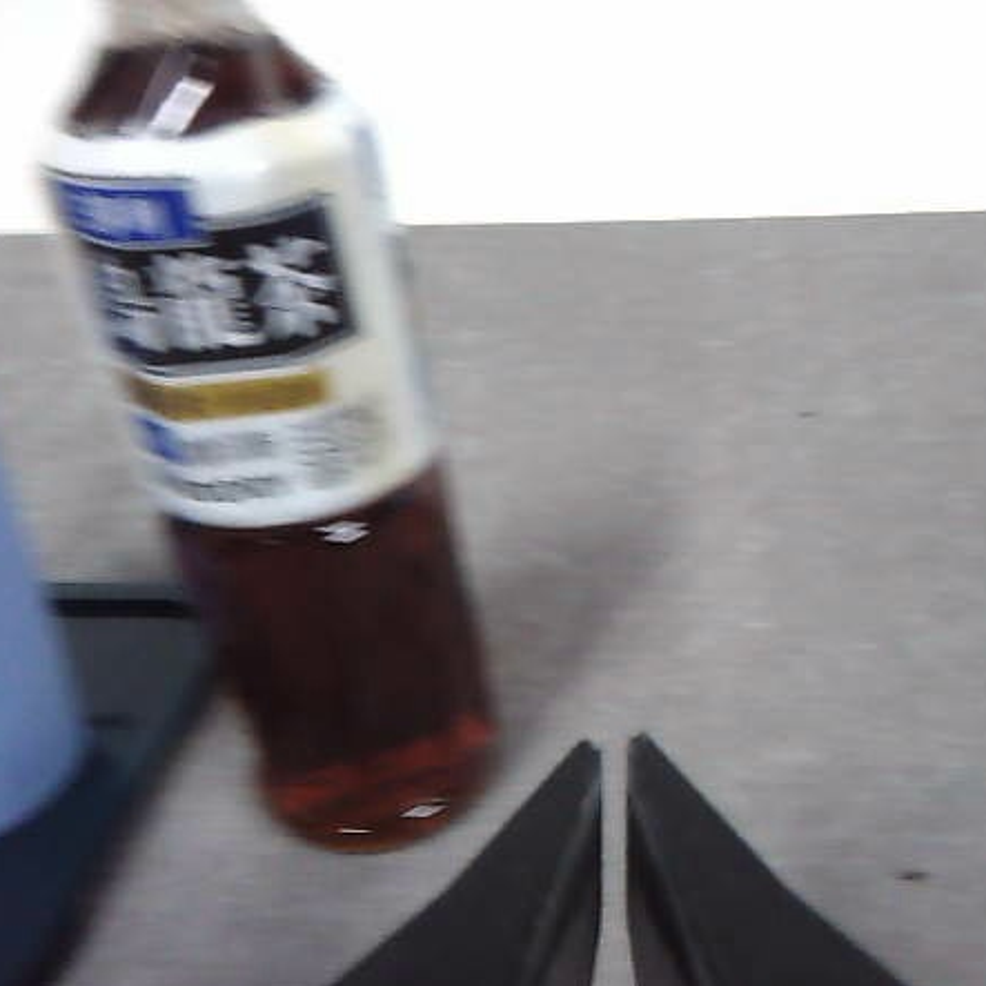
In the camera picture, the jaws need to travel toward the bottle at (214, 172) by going up.
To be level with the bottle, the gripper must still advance 7.2 centimeters.
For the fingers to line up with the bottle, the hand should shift 6.6 centimeters to the left.
